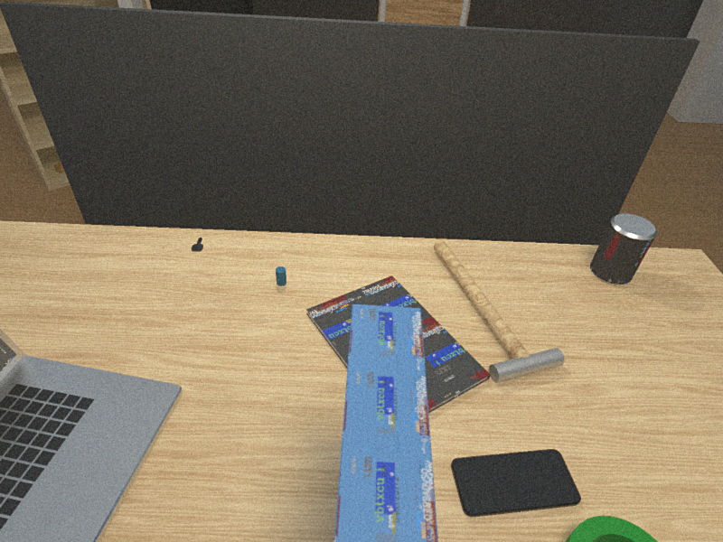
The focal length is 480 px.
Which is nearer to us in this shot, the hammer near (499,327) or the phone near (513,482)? phone
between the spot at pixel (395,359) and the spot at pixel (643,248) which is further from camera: spot at pixel (643,248)
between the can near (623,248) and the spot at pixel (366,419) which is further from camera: can near (623,248)
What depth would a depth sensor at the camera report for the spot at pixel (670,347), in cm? 76.1
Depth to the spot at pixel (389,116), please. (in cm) 111.6
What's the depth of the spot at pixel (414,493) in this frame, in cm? 28.3
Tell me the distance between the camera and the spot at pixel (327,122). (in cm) 112.5
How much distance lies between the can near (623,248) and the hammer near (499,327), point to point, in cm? 27.3
